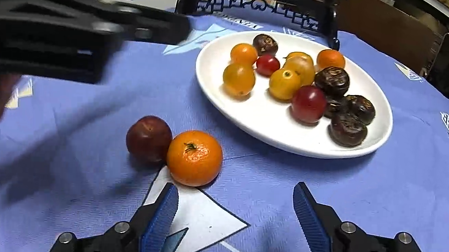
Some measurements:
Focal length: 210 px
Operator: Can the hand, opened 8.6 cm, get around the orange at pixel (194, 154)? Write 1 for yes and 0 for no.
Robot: 1
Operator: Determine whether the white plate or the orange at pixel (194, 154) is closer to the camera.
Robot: The orange
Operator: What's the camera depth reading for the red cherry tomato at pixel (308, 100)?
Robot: Approx. 19.9 cm
